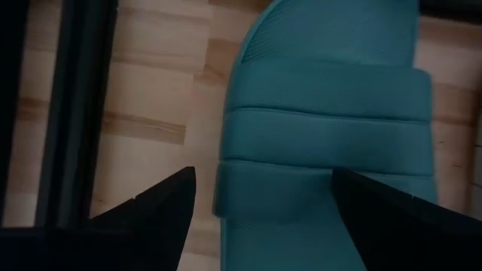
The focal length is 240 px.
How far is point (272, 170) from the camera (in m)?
0.108
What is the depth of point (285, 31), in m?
0.128
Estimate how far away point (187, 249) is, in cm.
16.1
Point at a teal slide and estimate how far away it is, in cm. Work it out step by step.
Pixel: (328, 109)
Edge pixels: (223, 135), (431, 135)
Span in the image = 431 - 223 = 208 px
Physical span ~ 9.4 cm
Distance = focal length * physical span / span in the image = 240 * 9.4 / 208 = 10.8 cm
